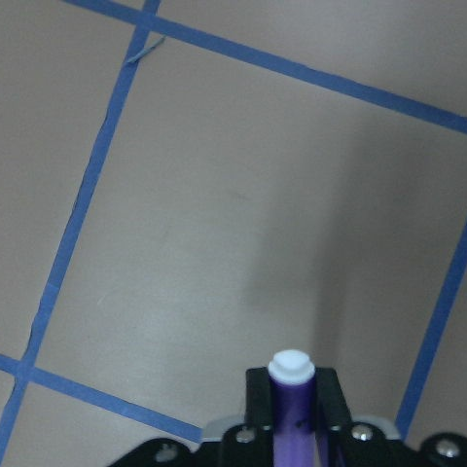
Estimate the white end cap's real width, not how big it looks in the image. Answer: Best guess: 0.6 inches.
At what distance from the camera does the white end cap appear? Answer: Close to 5.8 inches.
